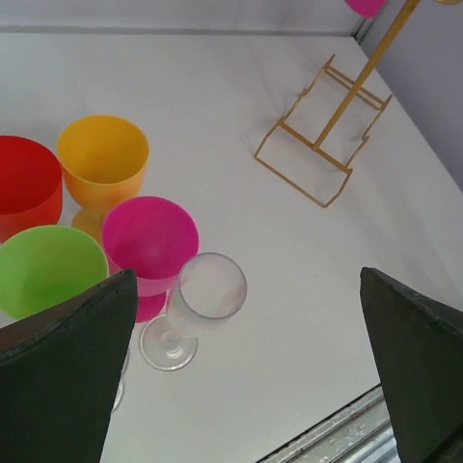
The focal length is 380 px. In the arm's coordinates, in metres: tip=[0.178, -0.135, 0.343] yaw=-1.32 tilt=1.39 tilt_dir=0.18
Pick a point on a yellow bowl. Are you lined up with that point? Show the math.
Yellow bowl: pixel (103, 149)
Spot straight below the gripper: (151, 383)
Gap right in the picture: about -0.090 m
Gap up in the picture: about 0.213 m
Picture right, in the arm's axes = (cos(yaw), sin(yaw)) = (cos(-1.32), sin(-1.32)) = (0.248, -0.969)
Picture up, in the arm's axes = (-sin(yaw), cos(yaw)) = (0.969, 0.248)
Move = gap right * picture right + gap up * picture up = -0.090 * (0.248, -0.969) + 0.213 * (0.969, 0.248) = (0.184, 0.140) m
New position = tip + move = (0.178, -0.135) + (0.184, 0.140) = (0.362, 0.005) m
Length of the move = sqrt(0.184^2 + 0.140^2) = 0.231 m
Lined up (within 0.02 m)? 0.231 >= 0.02, so no
